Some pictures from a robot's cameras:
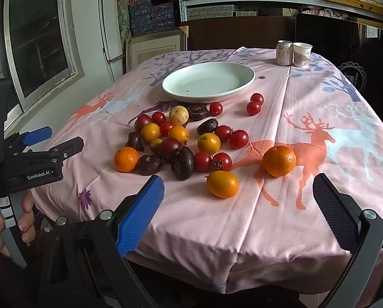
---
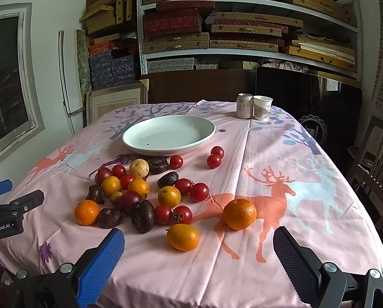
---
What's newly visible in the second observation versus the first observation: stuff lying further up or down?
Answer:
up
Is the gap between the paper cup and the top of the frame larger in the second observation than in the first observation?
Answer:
yes
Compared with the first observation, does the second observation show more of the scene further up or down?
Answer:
up
